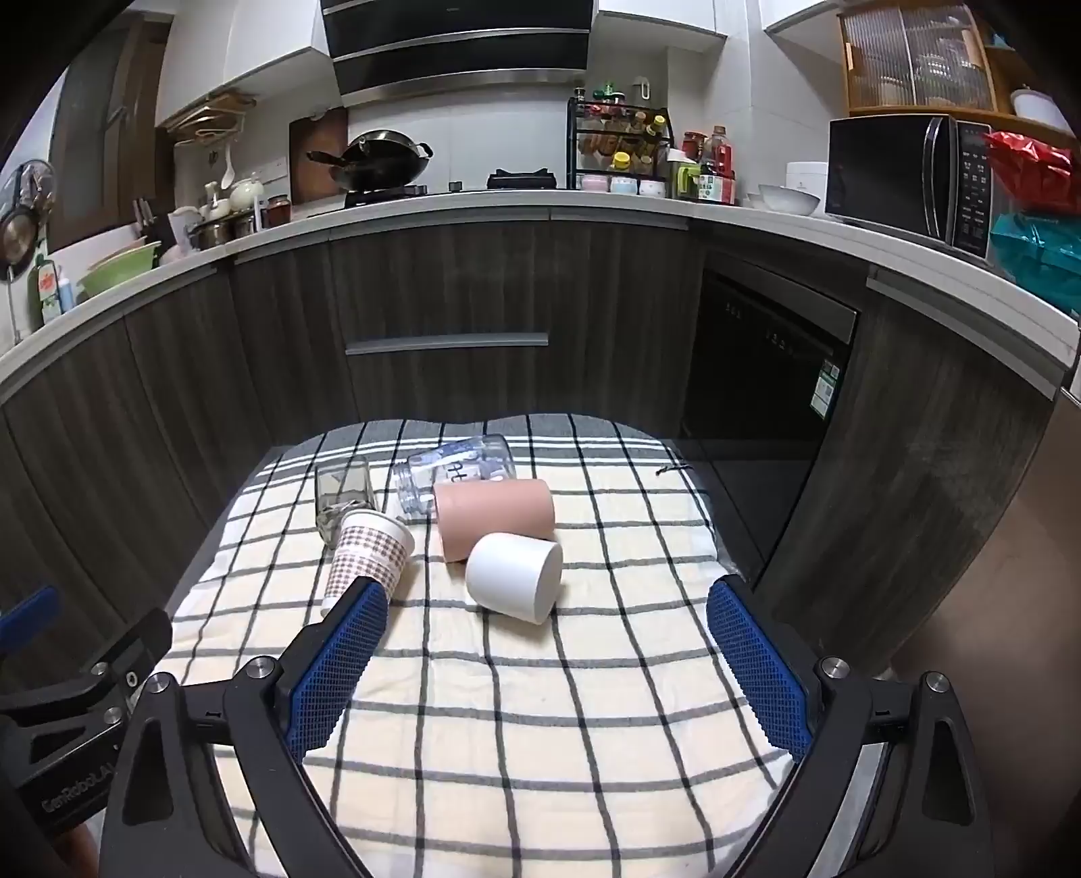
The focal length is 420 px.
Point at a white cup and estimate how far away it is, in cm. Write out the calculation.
Pixel: (512, 574)
Opposite edges: (505, 614), (521, 536)
Size in the image = √((521 − 505)² + (614 − 536)²) = 80 px
True size ≈ 6.2 cm
Depth = focal length × true size ÷ size in the image = 420 × 6.2 ÷ 80 = 32.5 cm
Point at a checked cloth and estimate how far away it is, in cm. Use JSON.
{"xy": [598, 739], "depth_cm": 24.5}
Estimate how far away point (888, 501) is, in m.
0.39
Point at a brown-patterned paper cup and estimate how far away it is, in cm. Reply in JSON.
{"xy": [377, 544], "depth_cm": 32.1}
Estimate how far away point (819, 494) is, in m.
0.54
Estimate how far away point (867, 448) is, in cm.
42.8
